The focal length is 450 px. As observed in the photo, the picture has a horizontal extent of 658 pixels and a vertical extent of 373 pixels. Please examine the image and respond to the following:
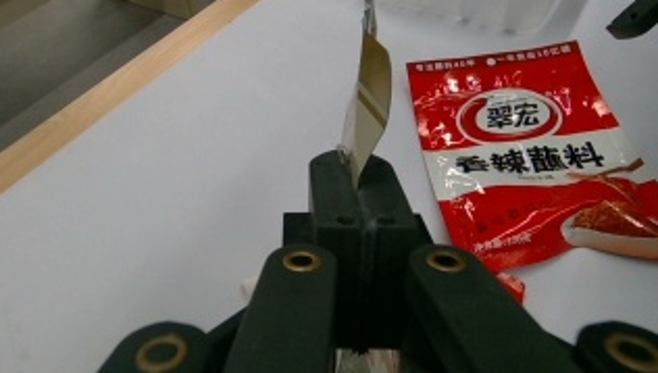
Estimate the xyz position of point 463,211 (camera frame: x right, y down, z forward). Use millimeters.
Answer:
(96, 18, 333)

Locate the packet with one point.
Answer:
(367,94)

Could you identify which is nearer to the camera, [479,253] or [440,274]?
[440,274]

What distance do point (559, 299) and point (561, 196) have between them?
2.73 inches

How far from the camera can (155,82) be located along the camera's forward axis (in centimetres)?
48.8

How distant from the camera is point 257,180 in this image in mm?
387

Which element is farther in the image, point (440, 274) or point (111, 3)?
point (111, 3)

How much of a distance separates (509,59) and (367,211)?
15.67 inches

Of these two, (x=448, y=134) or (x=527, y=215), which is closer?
(x=527, y=215)

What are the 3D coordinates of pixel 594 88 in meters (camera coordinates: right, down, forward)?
(0.230, -0.085, 0.402)

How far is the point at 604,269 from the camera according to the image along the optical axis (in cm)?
31.2

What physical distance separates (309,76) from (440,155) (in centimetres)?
16.9

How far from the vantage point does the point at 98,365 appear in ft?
0.973

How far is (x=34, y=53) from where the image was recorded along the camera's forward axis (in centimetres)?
168.7

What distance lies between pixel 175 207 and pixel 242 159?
0.072m

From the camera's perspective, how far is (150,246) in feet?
1.154

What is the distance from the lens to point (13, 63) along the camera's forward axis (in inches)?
65.24

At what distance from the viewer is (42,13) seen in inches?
74.16
